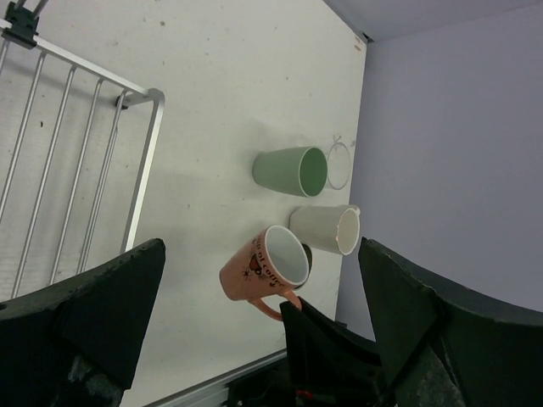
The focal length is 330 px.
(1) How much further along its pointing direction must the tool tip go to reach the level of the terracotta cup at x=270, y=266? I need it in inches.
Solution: About 3.6 inches.
